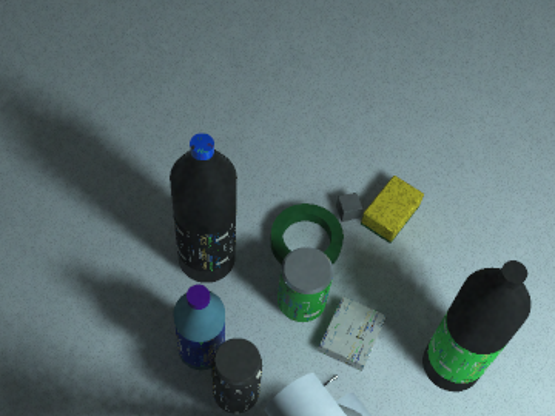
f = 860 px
Q1. What's the straight distance from the spot at pixel (187, 119) over to the bottle at (199, 327), in m? Roughly is fine. Answer in a sentence.
A1. They're about 0.5 metres apart.

Q2. How far is the jar at (236, 375) located from the spot at pixel (269, 176), in m? Roughly is fine. Tell me briefly.
A2. Around 0.4 metres, point to point.

Q3. The spot at pixel (147, 315) and the spot at pixel (193, 151): distance, in m? Roughly is fine. Tell me briefly.
A3. Around 0.3 metres, point to point.

